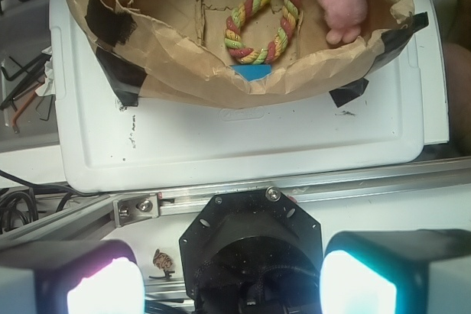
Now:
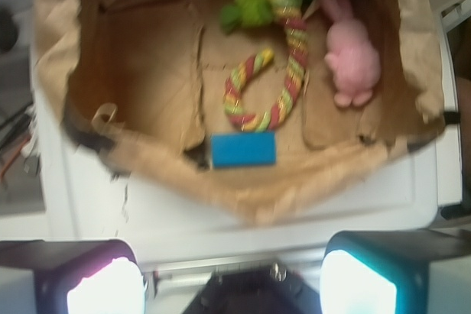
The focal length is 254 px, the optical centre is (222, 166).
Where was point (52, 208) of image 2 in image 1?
[64, 136]
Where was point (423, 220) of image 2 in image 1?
[410, 153]
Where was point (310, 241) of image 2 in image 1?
[302, 169]
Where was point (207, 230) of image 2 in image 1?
[207, 157]
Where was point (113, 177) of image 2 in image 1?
[122, 108]
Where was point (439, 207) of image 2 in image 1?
[425, 144]
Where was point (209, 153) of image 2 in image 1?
hidden
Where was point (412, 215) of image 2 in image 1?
[399, 149]
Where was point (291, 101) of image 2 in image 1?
[286, 39]
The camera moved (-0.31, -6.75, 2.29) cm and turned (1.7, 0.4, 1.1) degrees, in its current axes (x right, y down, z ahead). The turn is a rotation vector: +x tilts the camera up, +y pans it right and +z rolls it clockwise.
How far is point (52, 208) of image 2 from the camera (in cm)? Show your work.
Same point in image 1: (64, 136)
Lens distortion: too large to triangulate
Depth: about 26.0 cm
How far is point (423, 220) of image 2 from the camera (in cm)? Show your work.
Same point in image 1: (410, 153)
Lens distortion: too large to triangulate
Depth: about 25.3 cm
